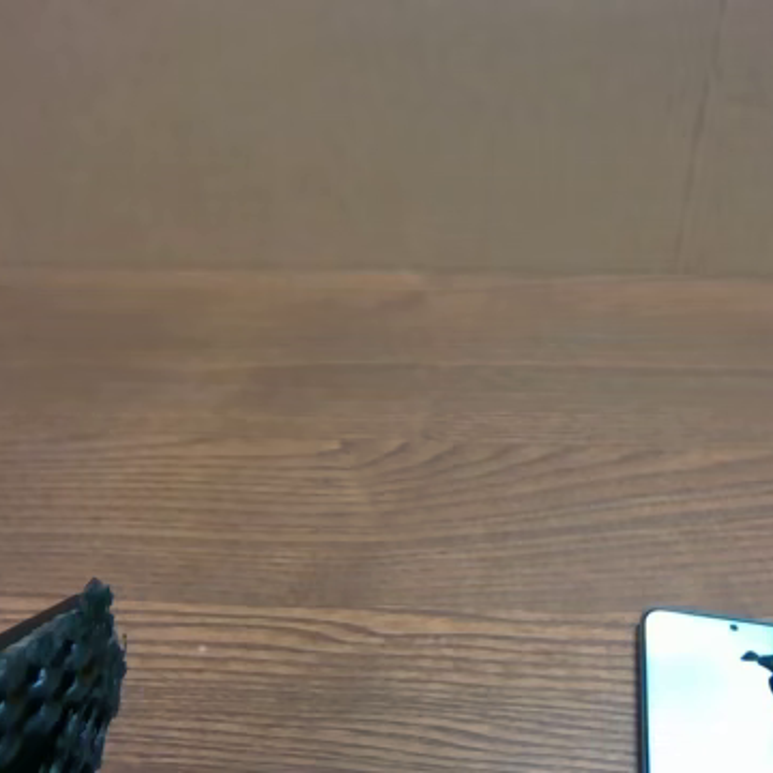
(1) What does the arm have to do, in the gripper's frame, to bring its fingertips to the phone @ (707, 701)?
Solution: 9.5cm to the right / 14.7cm down / 11.1cm forward
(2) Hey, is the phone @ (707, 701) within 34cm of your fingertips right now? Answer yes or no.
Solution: yes
